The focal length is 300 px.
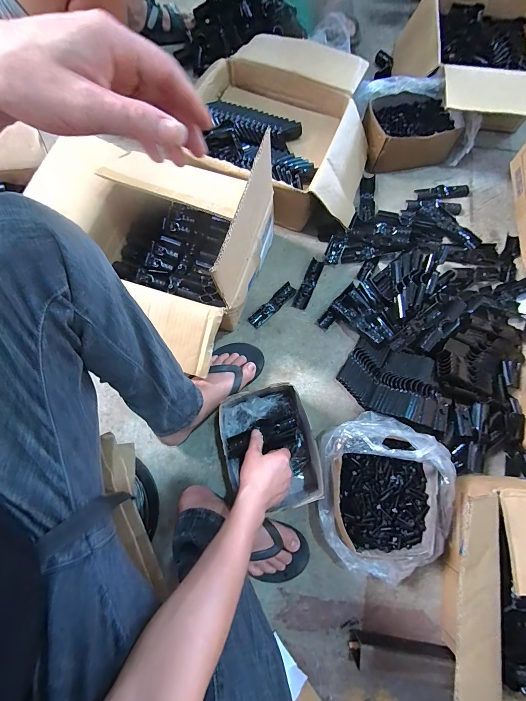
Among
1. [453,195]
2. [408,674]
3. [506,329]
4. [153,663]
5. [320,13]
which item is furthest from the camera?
[320,13]

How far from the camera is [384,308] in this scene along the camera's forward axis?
65.8 centimetres

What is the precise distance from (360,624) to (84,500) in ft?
1.728

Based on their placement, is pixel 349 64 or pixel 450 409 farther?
pixel 349 64

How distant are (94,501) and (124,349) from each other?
0.648 ft

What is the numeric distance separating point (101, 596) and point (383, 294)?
2.253 feet

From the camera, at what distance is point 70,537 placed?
34.2cm

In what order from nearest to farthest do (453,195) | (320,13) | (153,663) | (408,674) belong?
(153,663) < (408,674) < (453,195) < (320,13)

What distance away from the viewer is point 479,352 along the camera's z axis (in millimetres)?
609

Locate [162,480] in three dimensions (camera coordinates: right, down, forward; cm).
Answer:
(-20.1, 26.2, 61.1)

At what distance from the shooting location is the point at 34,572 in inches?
12.28

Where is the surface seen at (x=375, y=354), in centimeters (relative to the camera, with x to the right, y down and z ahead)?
(23.1, 0.8, 62.7)

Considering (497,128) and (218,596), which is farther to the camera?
(497,128)

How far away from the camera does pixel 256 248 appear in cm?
58.9

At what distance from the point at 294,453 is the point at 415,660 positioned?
372 millimetres

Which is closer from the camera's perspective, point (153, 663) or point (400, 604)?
point (153, 663)

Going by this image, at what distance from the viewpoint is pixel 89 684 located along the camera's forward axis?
0.289 m

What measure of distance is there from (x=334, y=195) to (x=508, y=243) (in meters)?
0.450

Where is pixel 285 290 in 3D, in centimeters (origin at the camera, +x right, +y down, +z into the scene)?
(5.2, -13.8, 69.6)

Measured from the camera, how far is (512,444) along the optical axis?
586 mm

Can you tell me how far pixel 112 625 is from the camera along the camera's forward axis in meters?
0.331

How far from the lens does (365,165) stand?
761mm

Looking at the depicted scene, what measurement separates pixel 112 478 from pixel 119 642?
8.71 inches
